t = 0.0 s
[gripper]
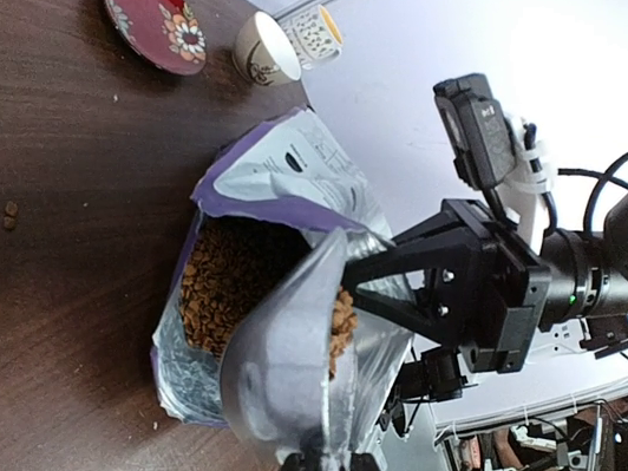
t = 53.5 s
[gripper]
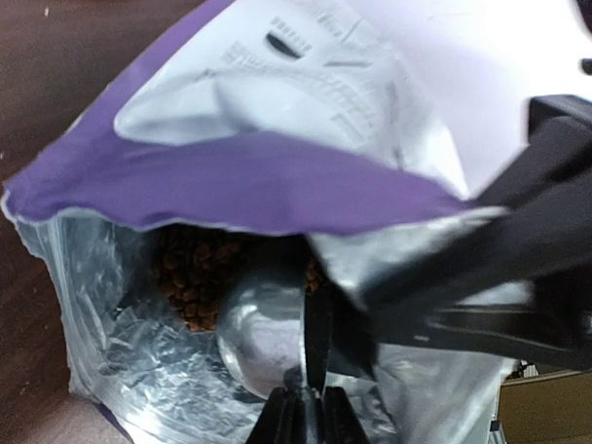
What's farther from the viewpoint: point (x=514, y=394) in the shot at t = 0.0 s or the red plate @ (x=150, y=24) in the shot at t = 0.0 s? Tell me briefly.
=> The more distant is point (x=514, y=394) in the shot at t = 0.0 s.
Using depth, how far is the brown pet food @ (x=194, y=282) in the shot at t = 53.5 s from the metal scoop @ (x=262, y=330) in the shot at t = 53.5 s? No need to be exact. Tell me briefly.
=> roughly 7 cm
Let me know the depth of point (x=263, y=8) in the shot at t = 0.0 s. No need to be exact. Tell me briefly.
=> The depth is 75 cm.
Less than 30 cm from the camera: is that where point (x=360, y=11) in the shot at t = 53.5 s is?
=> No.
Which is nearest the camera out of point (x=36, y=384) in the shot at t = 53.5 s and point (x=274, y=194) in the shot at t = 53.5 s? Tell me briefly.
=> The closer one is point (x=274, y=194) in the shot at t = 53.5 s.
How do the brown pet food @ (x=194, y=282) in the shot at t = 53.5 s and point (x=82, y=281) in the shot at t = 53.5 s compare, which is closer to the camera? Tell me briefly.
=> Pretty sure it's point (x=82, y=281) in the shot at t = 53.5 s.
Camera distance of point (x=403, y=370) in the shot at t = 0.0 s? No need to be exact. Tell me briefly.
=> Point (x=403, y=370) in the shot at t = 0.0 s sits about 62 cm away.
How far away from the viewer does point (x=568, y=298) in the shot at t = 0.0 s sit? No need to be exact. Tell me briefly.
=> Estimated at 19 cm.
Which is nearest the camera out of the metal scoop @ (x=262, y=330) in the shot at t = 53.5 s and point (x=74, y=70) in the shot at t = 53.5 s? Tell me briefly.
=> The metal scoop @ (x=262, y=330) in the shot at t = 53.5 s is closer to the camera.
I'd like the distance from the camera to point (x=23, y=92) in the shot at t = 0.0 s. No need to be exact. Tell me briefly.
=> I'd estimate 22 cm.
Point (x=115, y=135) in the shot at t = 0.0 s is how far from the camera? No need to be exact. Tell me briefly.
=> It's about 29 cm away.
